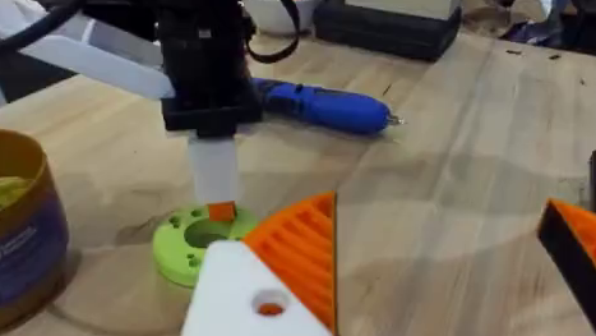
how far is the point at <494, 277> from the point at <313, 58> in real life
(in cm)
51.2
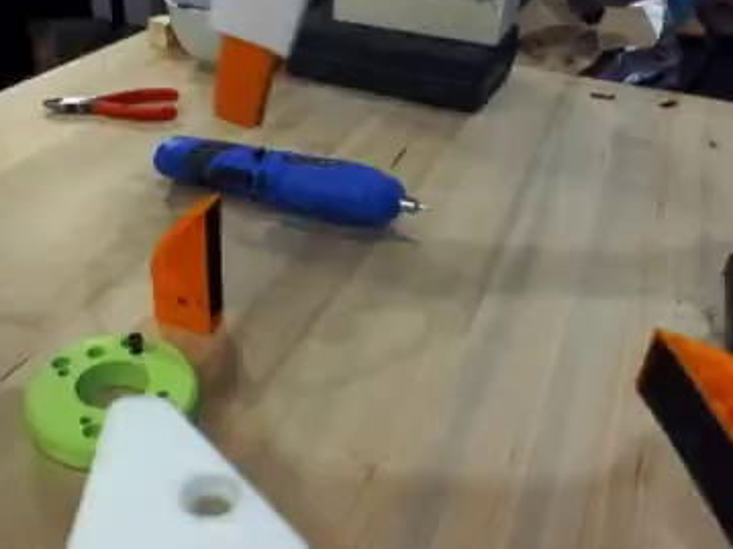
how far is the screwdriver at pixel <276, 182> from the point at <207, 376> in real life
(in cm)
19.7
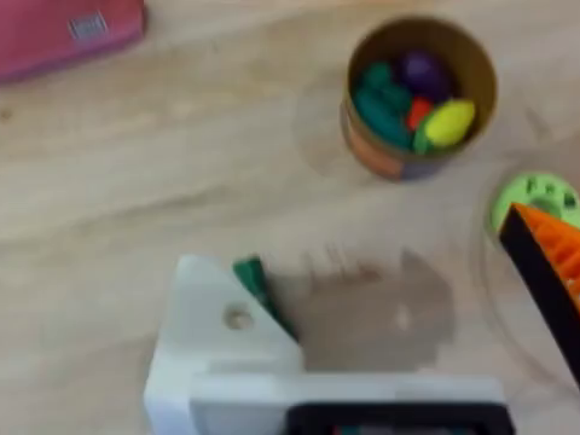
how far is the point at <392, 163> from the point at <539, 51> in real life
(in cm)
27.2
